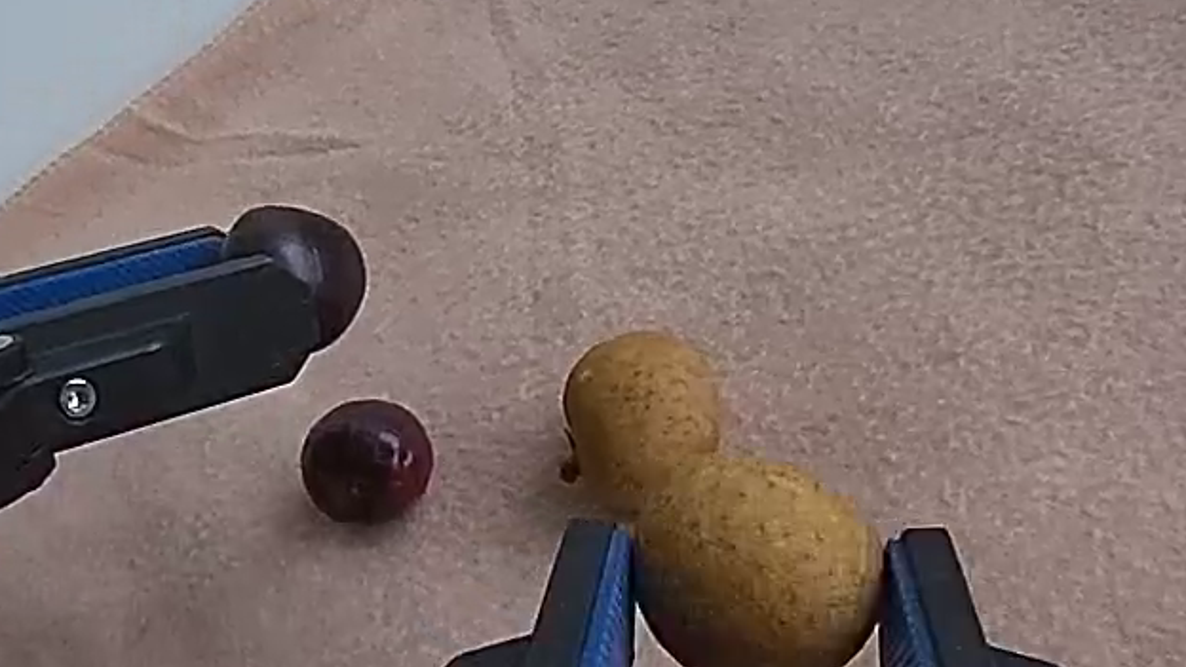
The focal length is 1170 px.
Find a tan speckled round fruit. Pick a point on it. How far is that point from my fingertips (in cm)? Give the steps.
Where the fingertips would meet: at (753, 585), depth ≈ 12.9 cm
Tan speckled round fruit: at (761, 576), depth ≈ 10.9 cm
Forward = object depth − fingertip depth = 10.9 − 12.9 = -2.0 cm
Right of the fingertips ≈ 0.1 cm
Down from the fingertips ≈ -0.6 cm
Distance = √(forward² + right² + down²) = √((-2.0)² + 0.1² + (-0.6)²) = 2.1 cm
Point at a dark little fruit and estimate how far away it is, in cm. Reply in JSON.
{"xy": [371, 457], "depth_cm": 19.8}
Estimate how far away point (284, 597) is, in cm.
19.7
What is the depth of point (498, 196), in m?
0.26
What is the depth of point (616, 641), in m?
0.10
